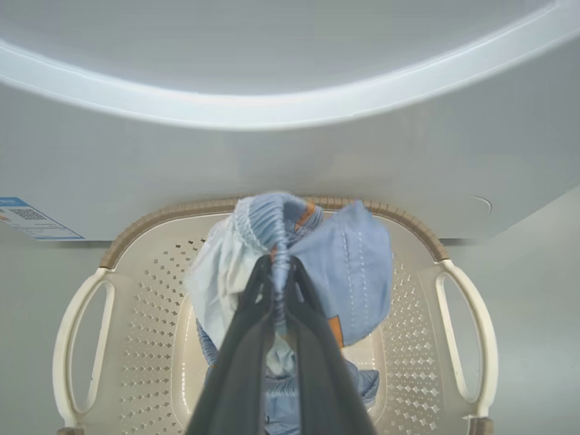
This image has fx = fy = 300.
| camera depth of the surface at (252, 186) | 243 mm |
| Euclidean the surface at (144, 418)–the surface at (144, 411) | 5 mm |
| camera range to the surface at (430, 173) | 236 mm |
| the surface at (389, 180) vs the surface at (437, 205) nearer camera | the surface at (389, 180) |
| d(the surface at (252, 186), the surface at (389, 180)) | 110 mm |
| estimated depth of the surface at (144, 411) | 230 mm |
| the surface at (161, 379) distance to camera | 247 mm |
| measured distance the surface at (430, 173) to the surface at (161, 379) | 283 mm |
